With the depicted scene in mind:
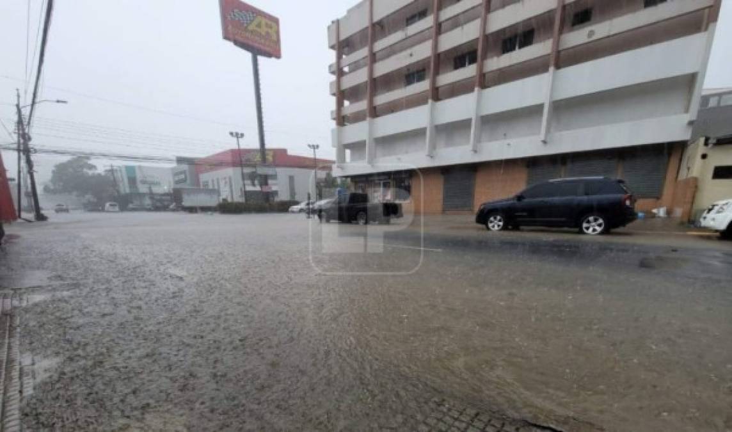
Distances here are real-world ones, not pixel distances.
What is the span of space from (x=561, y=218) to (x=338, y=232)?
7.35 metres

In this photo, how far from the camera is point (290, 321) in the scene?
2.83m

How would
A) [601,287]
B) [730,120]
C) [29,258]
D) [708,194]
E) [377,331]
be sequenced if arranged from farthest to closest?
1. [730,120]
2. [708,194]
3. [29,258]
4. [601,287]
5. [377,331]

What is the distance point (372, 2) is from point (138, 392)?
25.0m

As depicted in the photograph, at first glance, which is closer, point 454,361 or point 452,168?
point 454,361

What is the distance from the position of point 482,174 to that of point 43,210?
76.3 m

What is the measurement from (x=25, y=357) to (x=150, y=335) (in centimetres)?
81

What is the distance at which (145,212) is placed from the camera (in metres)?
42.2

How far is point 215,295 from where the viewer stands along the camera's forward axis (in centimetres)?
366

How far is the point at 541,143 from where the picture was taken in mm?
14023

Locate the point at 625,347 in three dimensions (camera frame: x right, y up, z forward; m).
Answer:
(2.13, -1.08, 2.19)

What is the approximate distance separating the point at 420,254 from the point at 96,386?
5.23 m

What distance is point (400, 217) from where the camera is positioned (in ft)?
50.1

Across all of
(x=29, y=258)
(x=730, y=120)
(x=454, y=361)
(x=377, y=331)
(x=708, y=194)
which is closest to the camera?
(x=454, y=361)

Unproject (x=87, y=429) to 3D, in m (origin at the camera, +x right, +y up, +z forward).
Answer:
(-1.54, -1.18, 1.47)

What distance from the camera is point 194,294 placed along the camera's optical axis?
370 centimetres

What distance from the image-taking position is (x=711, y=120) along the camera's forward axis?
1562 cm

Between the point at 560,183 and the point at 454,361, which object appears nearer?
the point at 454,361

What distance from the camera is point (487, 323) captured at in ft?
8.85

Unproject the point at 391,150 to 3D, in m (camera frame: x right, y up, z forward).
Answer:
(2.00, 5.23, 21.08)

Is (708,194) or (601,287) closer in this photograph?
(601,287)

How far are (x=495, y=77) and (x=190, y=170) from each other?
6084 cm

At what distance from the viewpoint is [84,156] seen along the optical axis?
72.5 ft
